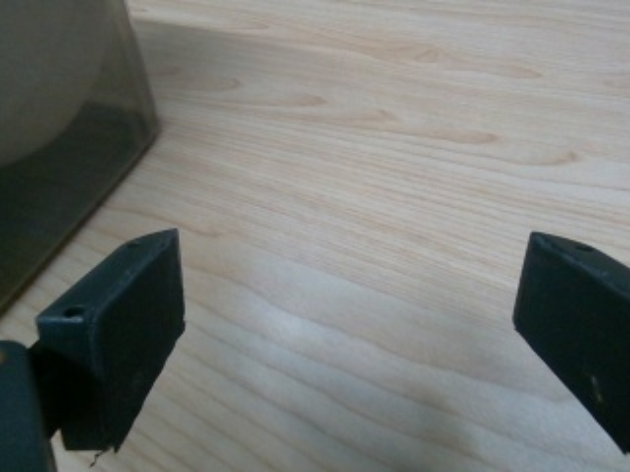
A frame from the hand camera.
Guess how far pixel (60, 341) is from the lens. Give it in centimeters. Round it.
Its depth is about 6 cm.
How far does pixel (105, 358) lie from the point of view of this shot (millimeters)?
It's 65 mm away.
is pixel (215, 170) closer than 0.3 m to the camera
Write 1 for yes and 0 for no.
1
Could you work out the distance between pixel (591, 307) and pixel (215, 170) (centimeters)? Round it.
Looks like 15 cm.
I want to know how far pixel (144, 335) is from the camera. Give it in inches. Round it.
Its depth is about 3 in.
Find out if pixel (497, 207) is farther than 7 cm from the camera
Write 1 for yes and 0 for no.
1
